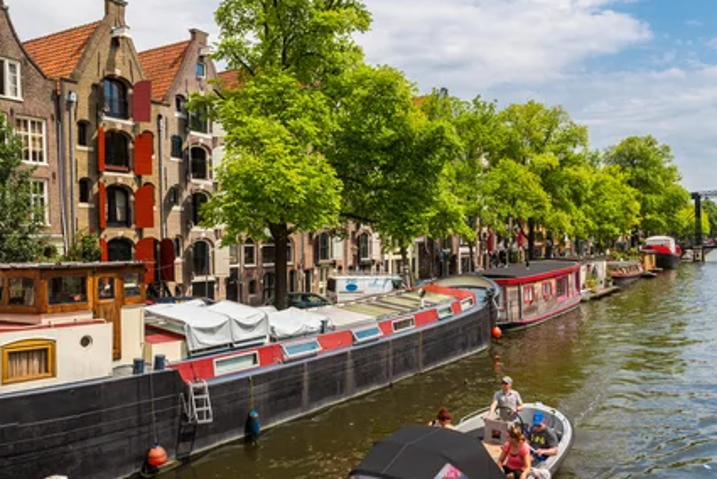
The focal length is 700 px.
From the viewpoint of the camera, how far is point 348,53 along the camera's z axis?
3054cm

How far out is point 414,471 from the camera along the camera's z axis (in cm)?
1154

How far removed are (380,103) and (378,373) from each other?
1198 centimetres

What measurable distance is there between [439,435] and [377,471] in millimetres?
1618

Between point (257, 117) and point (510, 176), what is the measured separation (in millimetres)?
31834

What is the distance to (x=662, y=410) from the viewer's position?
2169 centimetres

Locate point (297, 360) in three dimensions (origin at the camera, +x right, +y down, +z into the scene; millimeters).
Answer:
(-1766, 3507, 20246)

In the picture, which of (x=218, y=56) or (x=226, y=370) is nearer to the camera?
(x=226, y=370)

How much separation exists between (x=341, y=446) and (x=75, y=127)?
23.2 m

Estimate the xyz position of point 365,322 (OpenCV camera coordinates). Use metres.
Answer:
(0.24, 2.94, 24.57)

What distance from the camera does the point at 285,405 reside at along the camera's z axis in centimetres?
1952

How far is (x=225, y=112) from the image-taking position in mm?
28035

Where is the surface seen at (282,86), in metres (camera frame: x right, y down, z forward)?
(-3.03, -6.09, 27.98)

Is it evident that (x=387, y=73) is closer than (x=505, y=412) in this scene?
No

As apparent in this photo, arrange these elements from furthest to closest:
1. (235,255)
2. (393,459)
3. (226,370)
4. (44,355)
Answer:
(235,255)
(226,370)
(44,355)
(393,459)

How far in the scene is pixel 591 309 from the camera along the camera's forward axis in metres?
48.8

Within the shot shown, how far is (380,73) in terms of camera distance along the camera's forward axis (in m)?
29.6

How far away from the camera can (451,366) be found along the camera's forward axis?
28736 mm

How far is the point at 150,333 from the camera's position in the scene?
18.6 metres

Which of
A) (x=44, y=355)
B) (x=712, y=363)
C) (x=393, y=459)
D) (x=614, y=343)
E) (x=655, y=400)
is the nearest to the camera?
(x=393, y=459)

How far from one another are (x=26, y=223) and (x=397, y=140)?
15.2 metres

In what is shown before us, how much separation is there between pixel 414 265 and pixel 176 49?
28.7 metres

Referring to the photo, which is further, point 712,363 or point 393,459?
point 712,363
